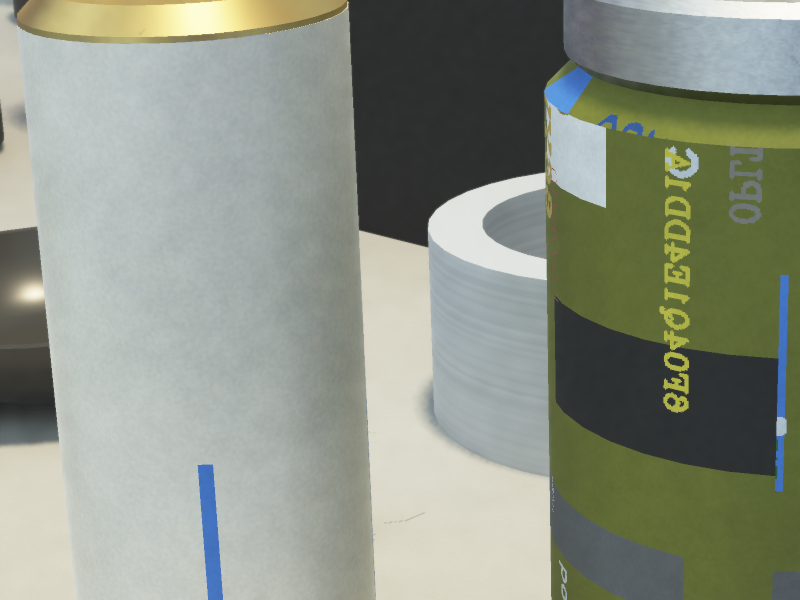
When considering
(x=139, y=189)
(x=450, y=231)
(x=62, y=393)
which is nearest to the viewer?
(x=139, y=189)

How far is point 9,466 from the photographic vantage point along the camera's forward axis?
46.6 centimetres

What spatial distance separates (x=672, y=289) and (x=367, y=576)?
0.268 ft

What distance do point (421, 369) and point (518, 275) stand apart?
0.087 meters

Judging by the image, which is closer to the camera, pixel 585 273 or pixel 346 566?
pixel 585 273

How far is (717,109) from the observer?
0.929 ft

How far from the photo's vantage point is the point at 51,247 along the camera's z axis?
310 mm

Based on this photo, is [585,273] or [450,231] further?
[450,231]

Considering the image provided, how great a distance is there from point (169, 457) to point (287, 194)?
4.6 cm

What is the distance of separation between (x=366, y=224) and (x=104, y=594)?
1.072ft

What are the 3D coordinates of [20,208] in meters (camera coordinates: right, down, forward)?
(-0.134, -0.032, 0.685)

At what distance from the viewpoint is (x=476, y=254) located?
45.3 centimetres

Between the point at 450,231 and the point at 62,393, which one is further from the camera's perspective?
the point at 450,231

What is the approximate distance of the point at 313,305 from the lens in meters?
0.309

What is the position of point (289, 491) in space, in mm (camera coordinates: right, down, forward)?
(-18, 31, 315)

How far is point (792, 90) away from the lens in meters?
0.277

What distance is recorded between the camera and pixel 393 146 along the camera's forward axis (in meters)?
0.621

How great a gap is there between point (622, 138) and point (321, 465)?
0.244 ft

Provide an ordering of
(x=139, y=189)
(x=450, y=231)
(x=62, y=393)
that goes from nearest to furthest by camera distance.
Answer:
(x=139, y=189) < (x=62, y=393) < (x=450, y=231)

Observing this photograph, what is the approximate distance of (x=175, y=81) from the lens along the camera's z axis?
0.289m

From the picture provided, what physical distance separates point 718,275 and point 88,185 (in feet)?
0.317

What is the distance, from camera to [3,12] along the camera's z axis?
3.501 ft

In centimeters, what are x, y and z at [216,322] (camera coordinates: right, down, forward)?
(-2.9, 0.4, 30.1)
